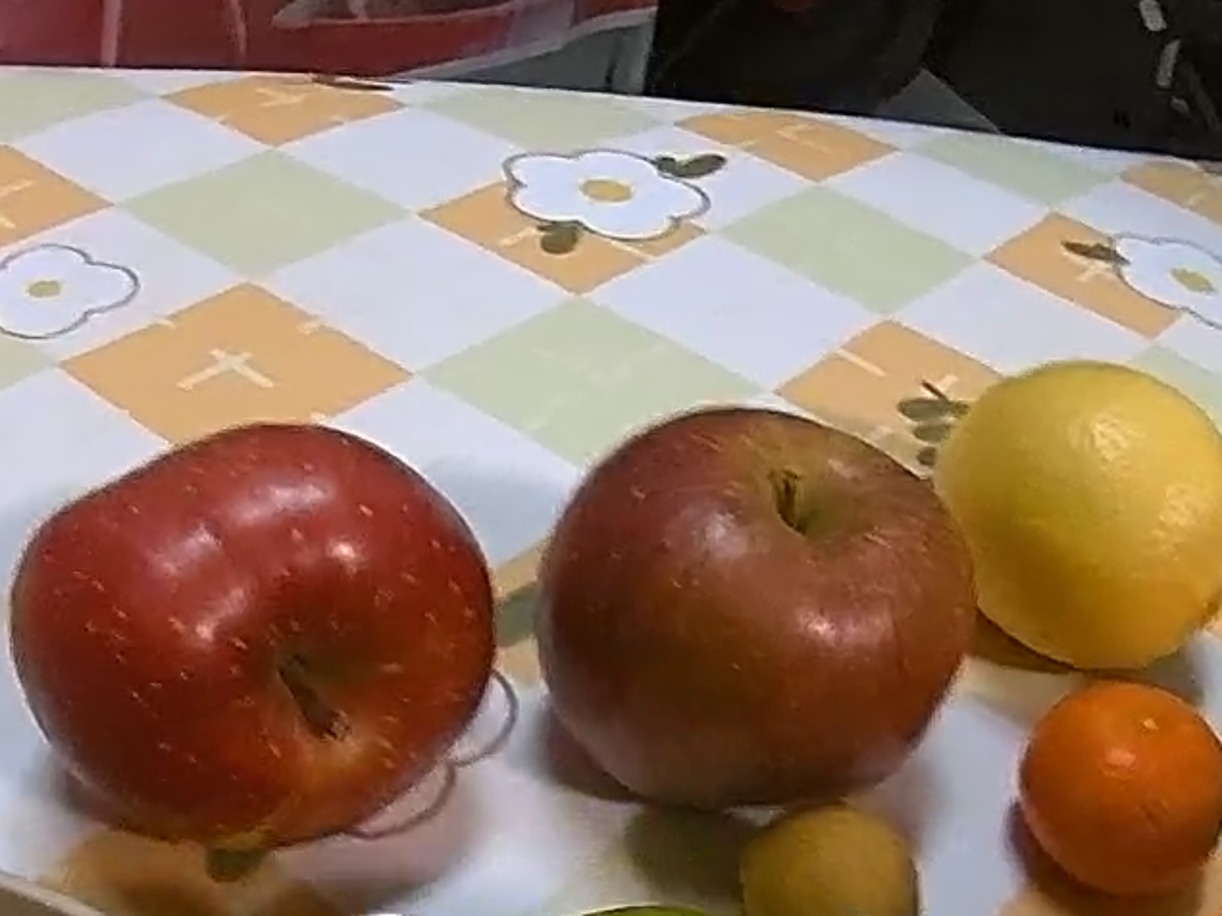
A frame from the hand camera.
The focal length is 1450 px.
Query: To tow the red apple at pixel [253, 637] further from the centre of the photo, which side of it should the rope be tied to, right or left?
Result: Left.
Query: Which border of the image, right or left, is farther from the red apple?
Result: Right.
